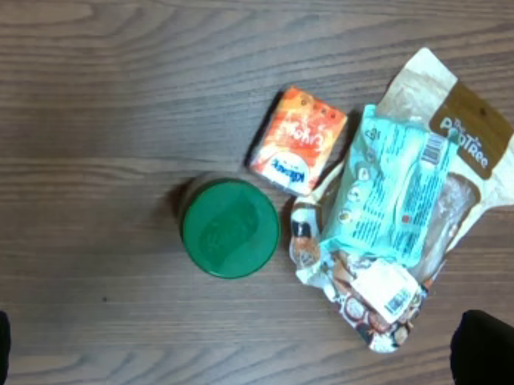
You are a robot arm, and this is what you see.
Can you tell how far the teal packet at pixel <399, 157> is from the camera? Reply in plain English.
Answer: Approximately 37.3 cm.
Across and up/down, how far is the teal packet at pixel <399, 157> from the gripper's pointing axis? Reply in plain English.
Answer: Move the gripper 13.5 cm right and 8.9 cm down.
